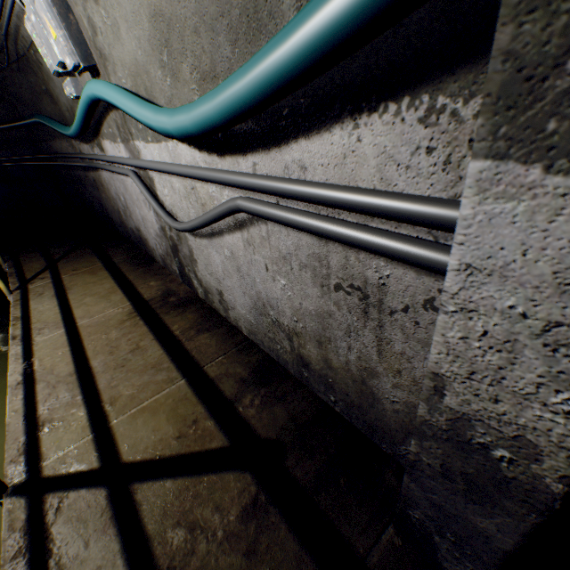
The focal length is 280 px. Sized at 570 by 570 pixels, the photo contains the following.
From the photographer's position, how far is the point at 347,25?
51 cm

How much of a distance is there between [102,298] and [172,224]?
1345 mm

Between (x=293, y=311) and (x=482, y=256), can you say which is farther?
(x=293, y=311)

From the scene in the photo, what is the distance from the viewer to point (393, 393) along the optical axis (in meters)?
1.09

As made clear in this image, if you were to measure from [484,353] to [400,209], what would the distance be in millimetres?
330

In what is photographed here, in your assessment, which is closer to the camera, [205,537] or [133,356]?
[205,537]

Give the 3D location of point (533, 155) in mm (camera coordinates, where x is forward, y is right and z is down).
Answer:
(349, 305, -159)

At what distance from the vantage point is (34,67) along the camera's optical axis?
11.3 ft

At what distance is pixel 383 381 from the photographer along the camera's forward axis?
1.10 meters

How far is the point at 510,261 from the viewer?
42 centimetres

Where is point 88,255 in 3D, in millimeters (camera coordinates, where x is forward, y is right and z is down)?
(3797, -2616, -397)

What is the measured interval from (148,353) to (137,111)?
149 cm

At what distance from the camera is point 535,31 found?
12.0 inches

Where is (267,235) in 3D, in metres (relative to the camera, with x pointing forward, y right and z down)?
(1.30, -0.08, -0.23)

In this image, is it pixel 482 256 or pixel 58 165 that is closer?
pixel 482 256

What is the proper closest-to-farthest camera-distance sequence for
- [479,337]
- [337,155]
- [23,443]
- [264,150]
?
[479,337]
[337,155]
[264,150]
[23,443]

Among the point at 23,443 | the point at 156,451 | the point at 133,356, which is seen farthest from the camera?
the point at 133,356

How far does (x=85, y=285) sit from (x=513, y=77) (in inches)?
142

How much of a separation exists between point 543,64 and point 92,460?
197 cm

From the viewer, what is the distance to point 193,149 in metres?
1.50

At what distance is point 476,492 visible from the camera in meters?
0.67

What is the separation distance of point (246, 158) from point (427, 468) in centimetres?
122

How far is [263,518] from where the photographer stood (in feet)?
3.68
